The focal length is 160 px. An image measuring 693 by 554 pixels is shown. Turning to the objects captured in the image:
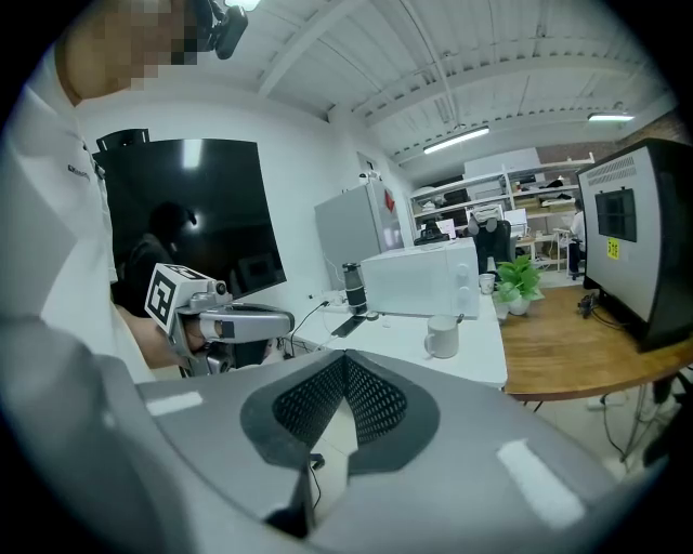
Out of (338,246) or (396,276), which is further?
(338,246)

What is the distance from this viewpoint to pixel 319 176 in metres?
1.458

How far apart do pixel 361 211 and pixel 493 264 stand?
1.544 metres

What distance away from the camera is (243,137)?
90.4 cm

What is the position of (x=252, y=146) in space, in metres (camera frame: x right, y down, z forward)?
(-0.456, -0.620, 0.612)

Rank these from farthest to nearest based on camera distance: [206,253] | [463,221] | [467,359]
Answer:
[463,221] → [206,253] → [467,359]

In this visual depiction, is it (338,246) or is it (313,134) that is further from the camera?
(313,134)

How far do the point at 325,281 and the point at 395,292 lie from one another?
867 millimetres

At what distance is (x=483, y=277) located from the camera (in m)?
0.610

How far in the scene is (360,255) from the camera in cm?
120.4

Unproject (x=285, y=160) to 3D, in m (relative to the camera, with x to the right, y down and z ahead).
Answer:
(-0.520, -0.962, 1.181)

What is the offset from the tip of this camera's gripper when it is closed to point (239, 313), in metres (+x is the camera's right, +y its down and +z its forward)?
(-0.119, -0.006, 0.065)

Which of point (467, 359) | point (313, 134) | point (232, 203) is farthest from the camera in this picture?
point (313, 134)

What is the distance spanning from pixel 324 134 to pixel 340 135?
8.30 inches

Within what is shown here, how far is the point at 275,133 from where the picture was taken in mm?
1106

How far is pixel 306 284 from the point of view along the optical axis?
129.0 centimetres

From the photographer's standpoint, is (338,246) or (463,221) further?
(463,221)

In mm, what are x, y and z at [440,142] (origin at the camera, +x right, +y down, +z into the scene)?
(1592, -2241, 2111)

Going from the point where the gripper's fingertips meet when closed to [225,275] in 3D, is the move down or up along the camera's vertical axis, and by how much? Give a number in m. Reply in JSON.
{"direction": "up", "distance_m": 0.047}

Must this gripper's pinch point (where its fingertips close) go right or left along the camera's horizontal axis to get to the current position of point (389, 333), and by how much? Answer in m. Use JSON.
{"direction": "right", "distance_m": 0.162}

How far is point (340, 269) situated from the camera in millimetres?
1347

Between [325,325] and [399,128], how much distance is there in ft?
10.811

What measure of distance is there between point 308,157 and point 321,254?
3.179ft

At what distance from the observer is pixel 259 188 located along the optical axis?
2.124 ft

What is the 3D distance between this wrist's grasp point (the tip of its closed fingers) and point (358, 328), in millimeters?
581

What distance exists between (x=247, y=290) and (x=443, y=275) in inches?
28.88

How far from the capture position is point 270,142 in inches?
42.26
